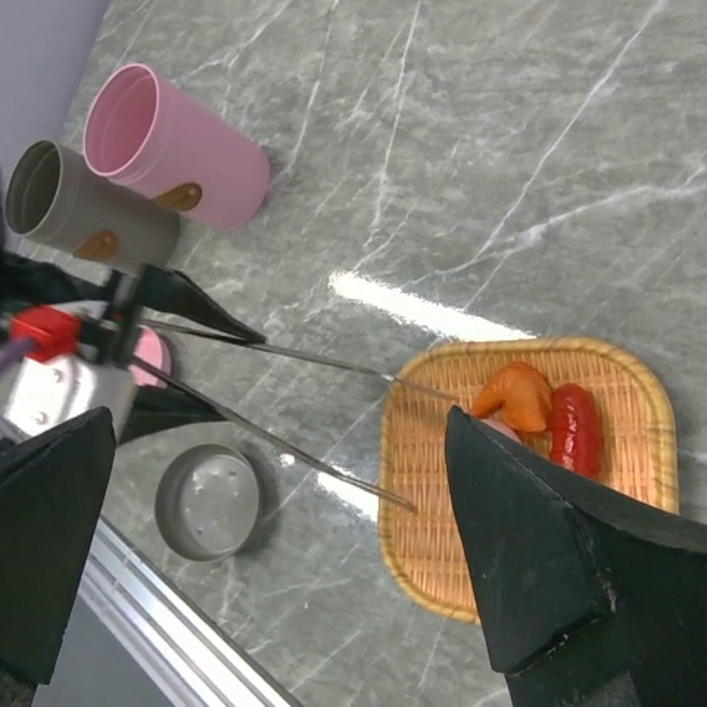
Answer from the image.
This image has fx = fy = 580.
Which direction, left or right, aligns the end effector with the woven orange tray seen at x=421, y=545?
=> Right, as far as I can tell.
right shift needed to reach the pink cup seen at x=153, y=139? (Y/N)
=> N
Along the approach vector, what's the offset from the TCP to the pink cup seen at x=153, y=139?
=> About 37 cm along the axis.
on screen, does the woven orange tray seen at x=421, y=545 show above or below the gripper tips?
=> The woven orange tray seen at x=421, y=545 appears below the gripper tips in the picture.
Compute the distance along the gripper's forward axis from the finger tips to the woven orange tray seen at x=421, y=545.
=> Still 9 cm.
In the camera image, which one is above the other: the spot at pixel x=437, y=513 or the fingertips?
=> The fingertips appear above the spot at pixel x=437, y=513 in the camera image.
